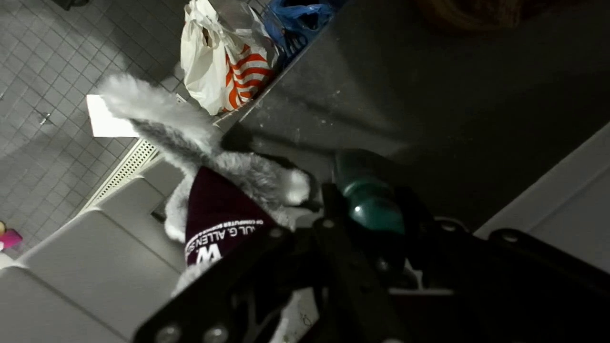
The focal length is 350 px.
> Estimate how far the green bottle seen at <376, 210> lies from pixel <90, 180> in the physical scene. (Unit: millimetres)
Roughly 1280 mm in a straight line.
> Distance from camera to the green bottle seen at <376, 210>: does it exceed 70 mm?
Yes
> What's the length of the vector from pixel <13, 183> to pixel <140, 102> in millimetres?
They're about 1318 mm apart.
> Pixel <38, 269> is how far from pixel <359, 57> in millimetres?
Just about 238 mm.
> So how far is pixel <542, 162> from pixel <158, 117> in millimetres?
Straight line: 286 mm.
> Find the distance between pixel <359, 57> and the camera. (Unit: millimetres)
Looks like 257 mm.
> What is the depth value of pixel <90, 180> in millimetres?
I'd estimate 1180 mm.
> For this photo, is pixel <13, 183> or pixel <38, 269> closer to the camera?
The closer one is pixel <38, 269>.
